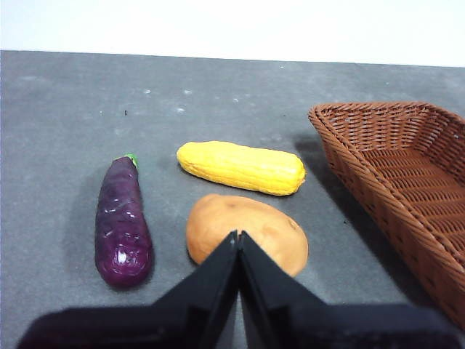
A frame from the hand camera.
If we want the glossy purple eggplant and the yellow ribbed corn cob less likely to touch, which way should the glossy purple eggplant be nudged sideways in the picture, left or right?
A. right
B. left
B.
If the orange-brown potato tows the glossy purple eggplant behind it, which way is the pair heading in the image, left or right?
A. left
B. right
B.
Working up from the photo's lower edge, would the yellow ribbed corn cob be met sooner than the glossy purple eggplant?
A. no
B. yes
A.
